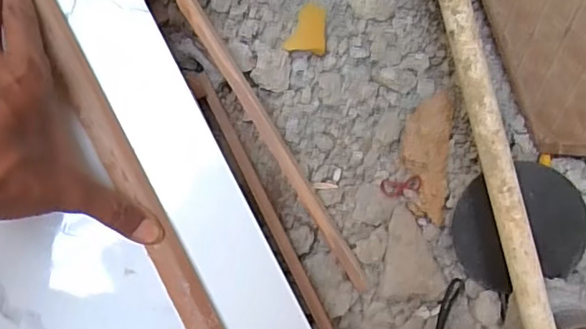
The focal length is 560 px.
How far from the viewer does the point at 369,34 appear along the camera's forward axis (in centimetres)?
46.4

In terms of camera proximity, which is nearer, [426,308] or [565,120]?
[565,120]

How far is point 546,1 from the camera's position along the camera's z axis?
0.37 meters

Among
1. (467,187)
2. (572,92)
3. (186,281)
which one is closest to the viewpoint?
(186,281)

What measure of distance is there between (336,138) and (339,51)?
74 millimetres

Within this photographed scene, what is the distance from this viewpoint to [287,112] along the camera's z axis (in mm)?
471

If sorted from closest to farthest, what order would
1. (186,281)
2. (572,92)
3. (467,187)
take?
(186,281) < (572,92) < (467,187)

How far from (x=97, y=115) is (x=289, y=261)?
0.18 m

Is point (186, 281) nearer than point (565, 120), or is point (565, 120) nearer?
point (186, 281)

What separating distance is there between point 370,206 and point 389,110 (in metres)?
0.08

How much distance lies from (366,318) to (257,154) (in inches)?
6.34

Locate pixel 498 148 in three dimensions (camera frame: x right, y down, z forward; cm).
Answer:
(13.7, -1.1, 37.7)

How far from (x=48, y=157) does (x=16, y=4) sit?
103mm

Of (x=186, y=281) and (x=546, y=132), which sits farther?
(x=546, y=132)

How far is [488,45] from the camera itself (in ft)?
1.44

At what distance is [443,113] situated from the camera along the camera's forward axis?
44.4cm

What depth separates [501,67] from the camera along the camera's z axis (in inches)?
17.26

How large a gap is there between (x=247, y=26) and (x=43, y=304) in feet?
0.89

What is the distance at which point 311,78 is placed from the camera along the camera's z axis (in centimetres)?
47.3

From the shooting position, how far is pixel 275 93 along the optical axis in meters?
0.47

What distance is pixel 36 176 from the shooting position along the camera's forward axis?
0.909 feet

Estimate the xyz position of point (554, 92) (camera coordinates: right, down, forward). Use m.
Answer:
(0.184, -0.050, 0.401)

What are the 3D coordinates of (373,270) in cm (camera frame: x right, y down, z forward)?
(6.5, 8.5, 45.3)
